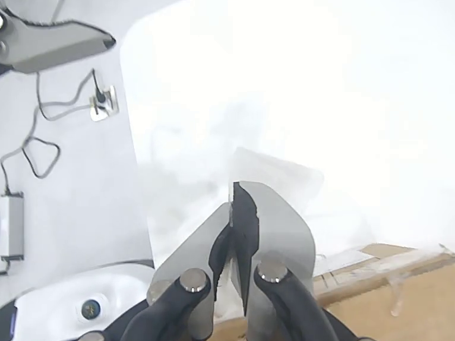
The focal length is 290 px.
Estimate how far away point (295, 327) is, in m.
0.073
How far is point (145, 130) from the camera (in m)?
0.362
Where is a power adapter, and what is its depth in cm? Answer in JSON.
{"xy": [9, 229], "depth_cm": 112.2}
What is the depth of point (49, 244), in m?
1.129
